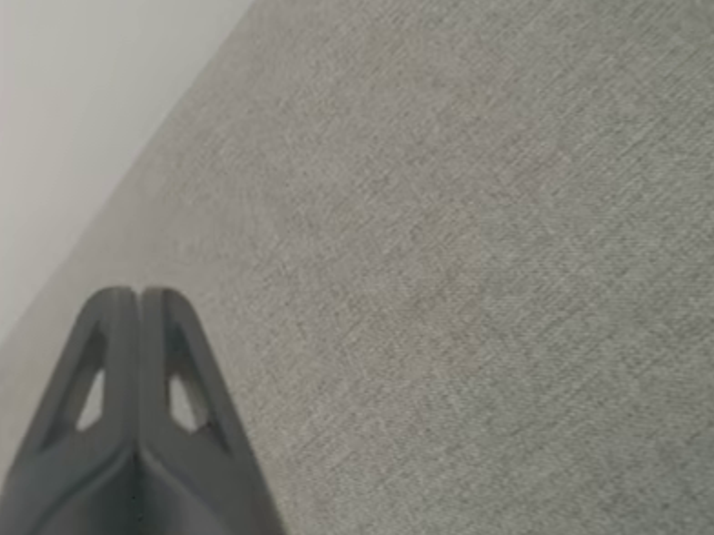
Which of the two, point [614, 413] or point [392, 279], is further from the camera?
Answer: Point [392, 279].
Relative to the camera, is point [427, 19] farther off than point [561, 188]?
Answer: Yep.
